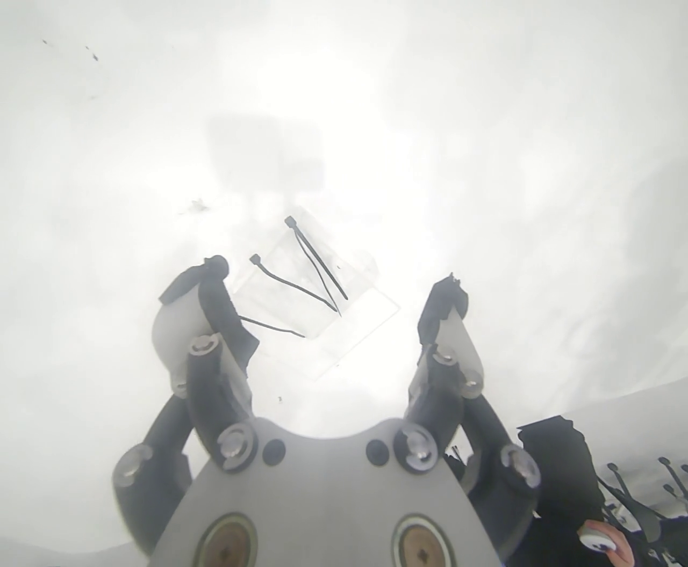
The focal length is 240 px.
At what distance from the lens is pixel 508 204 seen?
0.18 meters

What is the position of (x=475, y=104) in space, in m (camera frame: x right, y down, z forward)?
(0.089, -0.109, 0.148)

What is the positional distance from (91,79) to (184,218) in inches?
3.13

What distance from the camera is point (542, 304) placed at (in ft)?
0.76

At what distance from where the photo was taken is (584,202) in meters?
0.18

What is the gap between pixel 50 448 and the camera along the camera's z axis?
259 mm

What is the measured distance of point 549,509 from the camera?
0.76m

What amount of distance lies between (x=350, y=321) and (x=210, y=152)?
16.6 centimetres

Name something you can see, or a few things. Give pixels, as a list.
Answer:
- clear plastic sheet (356,321)

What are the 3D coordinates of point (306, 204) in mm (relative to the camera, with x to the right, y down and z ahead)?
(-17, -54, 168)

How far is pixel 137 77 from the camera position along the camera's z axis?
129mm

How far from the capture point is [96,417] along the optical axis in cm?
24.5

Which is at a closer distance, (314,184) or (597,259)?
(314,184)

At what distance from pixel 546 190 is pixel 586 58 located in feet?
0.24

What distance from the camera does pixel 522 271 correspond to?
211 millimetres

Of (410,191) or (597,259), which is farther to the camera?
(597,259)

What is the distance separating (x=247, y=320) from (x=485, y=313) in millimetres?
222

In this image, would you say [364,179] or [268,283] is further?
[268,283]
